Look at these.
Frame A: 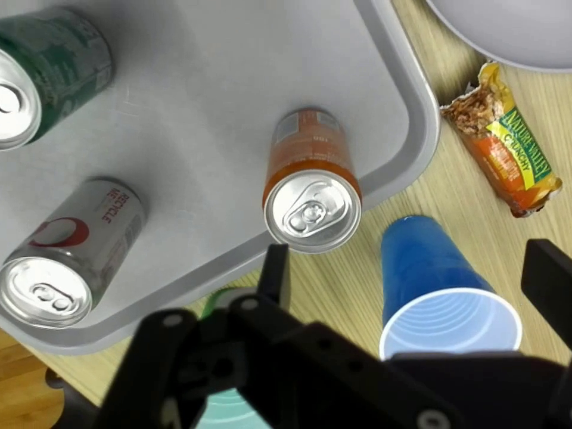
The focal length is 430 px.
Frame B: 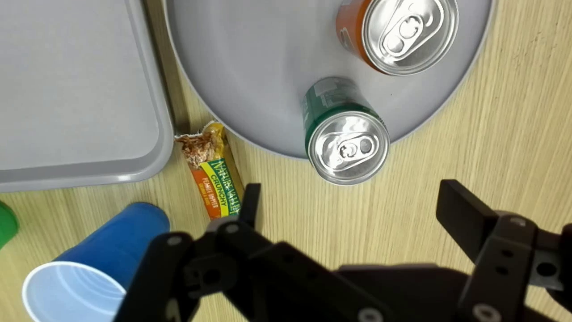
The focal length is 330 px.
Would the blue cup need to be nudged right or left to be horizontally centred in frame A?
left
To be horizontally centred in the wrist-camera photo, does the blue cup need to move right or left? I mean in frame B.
right
